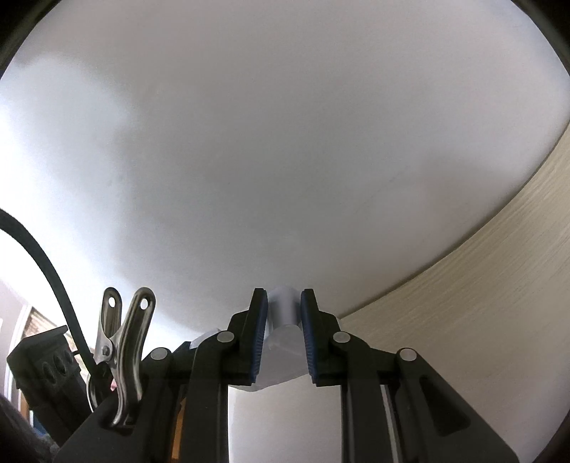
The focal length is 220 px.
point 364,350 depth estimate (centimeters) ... 6.2
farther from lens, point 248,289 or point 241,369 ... point 248,289
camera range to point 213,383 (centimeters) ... 4.8
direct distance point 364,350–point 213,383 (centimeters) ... 4.8
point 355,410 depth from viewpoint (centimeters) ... 4.0
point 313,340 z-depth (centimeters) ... 7.4
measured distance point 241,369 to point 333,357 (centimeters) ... 3.1
